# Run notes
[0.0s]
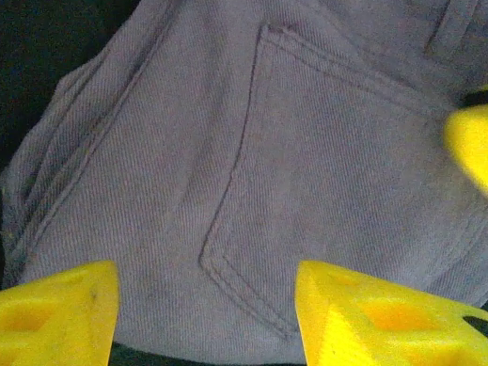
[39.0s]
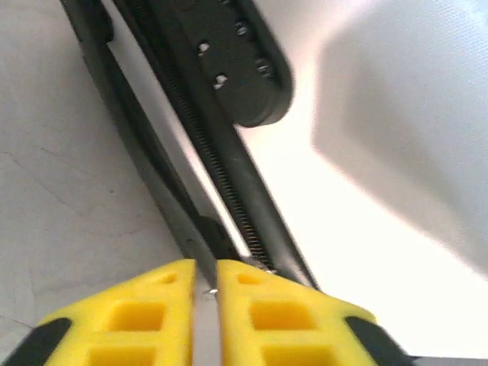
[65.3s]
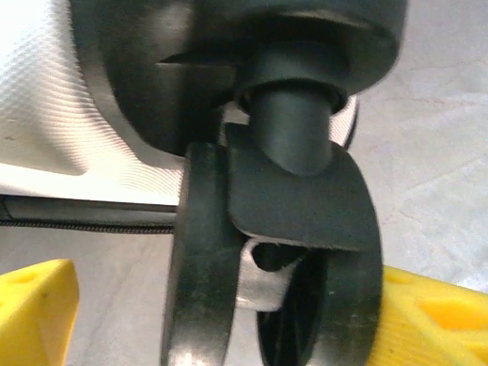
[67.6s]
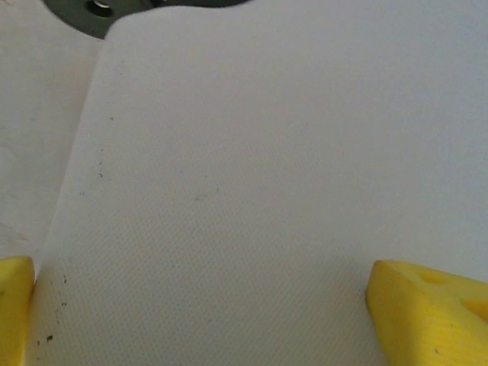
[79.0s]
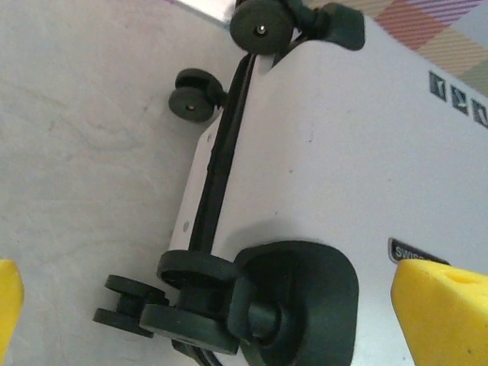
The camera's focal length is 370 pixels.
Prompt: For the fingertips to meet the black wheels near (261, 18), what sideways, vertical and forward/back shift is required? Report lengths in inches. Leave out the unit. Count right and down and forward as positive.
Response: +2.0, -1.1, +10.4

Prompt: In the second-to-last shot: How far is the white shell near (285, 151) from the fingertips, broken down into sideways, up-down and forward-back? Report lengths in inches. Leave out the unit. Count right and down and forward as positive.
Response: +0.9, -0.9, +1.0

